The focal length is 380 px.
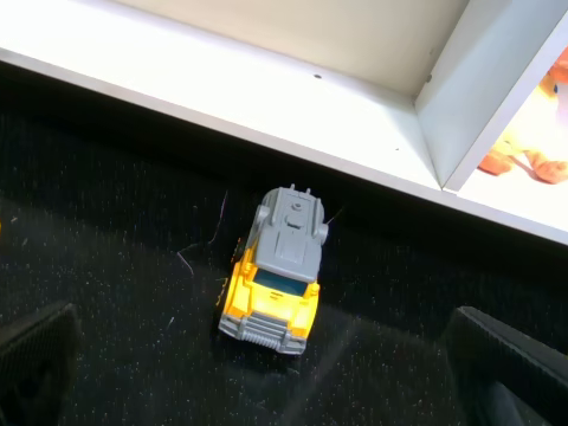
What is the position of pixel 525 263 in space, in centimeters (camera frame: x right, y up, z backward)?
(25.2, -5.3, -43.3)

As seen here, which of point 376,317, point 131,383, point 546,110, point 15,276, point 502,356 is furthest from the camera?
point 546,110

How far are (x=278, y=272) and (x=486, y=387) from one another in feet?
0.494

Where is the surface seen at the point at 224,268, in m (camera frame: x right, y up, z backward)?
(-0.048, -0.044, -0.303)

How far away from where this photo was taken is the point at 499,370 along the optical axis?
0.083 meters

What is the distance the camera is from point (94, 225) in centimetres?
29.4

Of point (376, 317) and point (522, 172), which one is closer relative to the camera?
point (376, 317)

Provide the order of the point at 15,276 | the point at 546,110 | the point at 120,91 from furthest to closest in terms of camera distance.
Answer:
the point at 546,110, the point at 120,91, the point at 15,276

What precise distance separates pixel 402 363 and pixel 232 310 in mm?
136

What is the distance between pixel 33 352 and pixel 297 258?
0.172m

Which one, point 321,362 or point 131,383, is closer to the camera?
point 131,383

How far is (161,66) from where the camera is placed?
0.333 meters

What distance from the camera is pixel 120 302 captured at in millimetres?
250

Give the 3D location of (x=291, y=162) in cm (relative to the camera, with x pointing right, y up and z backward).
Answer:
(0.8, 5.9, -45.5)

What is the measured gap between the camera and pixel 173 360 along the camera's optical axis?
0.762ft

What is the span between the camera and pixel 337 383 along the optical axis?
25.7 centimetres

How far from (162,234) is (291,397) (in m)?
0.159

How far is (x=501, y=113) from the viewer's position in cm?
27.1

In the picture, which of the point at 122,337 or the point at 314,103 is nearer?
the point at 122,337

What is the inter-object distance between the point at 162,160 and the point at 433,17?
12.35 inches

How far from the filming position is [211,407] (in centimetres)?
21.9

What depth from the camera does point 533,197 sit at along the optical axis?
0.336m
